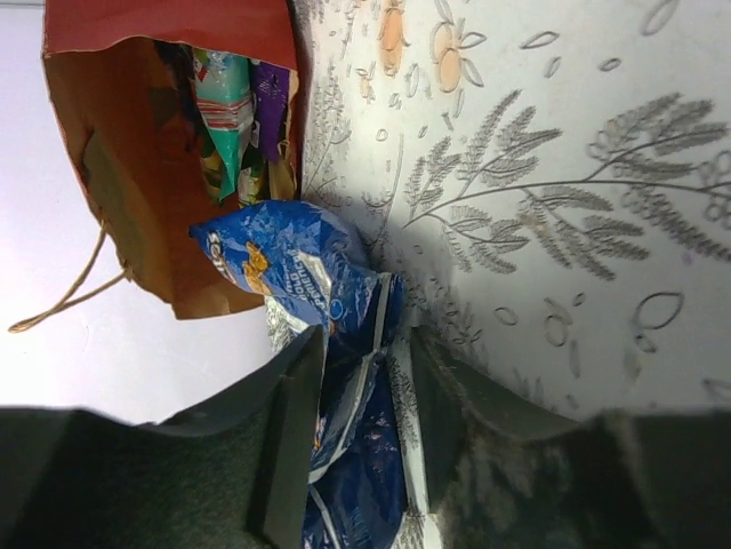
<question>From where the camera sits, does the spot at pixel (217,289) lie nearer than the spot at pixel (376,360)? (yes/no)</question>
<answer>No.</answer>
<question>From where the camera sits, does the spot at pixel (624,281) lie nearer than the spot at pixel (480,293)? (yes/no)</question>
<answer>Yes.</answer>
<question>From where the camera sits, does the spot at pixel (303,344) lie nearer than the spot at pixel (143,350)? (yes/no)</question>
<answer>Yes.</answer>
<question>Could you estimate how far the spot at pixel (1,295) is from the camera, in centimetres?</question>
<answer>74 centimetres.</answer>
<question>Measure how far the spot at pixel (143,350) and the spot at pixel (376,360) are from each other. In centimetres, please.</question>
<answer>78 centimetres.</answer>
